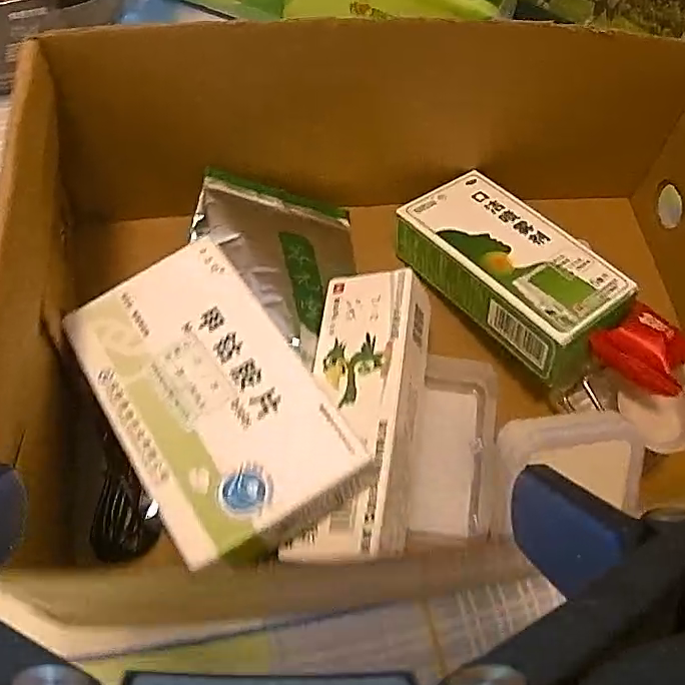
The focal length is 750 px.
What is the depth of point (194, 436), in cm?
25.7
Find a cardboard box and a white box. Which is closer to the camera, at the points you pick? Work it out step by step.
Cardboard box: pixel (587, 124), depth ≈ 36.0 cm
White box: pixel (242, 455), depth ≈ 25.0 cm
Depths: 25.0 < 36.0
Closer to the camera: white box
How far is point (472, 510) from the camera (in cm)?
30.2
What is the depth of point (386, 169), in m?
0.380
